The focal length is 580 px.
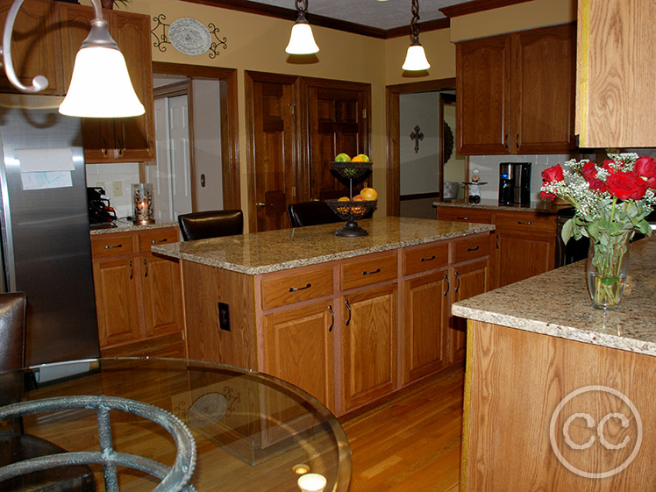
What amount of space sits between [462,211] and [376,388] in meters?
2.64

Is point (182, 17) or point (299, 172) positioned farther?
point (299, 172)

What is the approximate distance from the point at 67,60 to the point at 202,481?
10.8 ft

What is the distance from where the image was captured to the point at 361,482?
2.41 m

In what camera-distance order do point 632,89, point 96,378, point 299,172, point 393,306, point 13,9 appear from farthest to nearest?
point 299,172 > point 393,306 > point 96,378 > point 632,89 > point 13,9

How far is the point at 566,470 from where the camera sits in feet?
5.55

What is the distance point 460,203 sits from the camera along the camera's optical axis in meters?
5.27

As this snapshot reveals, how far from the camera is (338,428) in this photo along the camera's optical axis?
1339 mm

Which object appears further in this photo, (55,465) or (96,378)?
(96,378)

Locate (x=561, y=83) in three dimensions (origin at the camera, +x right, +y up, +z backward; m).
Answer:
(1.90, 1.32, -4.70)

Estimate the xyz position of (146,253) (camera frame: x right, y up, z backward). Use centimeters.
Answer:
(-127, -6, -404)

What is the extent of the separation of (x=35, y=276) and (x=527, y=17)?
13.9ft

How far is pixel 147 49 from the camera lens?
4145 mm

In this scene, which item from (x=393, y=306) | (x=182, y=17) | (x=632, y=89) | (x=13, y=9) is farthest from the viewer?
(x=182, y=17)

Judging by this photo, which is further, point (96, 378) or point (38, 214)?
point (38, 214)

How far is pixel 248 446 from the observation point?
1.52 metres

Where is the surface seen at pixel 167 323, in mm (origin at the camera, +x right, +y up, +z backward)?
(-1178, -568, -4258)

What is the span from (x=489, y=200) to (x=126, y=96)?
471 cm

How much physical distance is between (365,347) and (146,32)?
2788mm

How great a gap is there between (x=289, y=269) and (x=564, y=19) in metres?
3.51

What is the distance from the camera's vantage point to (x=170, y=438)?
1396mm

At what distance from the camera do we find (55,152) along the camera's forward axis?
132 inches

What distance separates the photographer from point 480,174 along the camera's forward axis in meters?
5.73
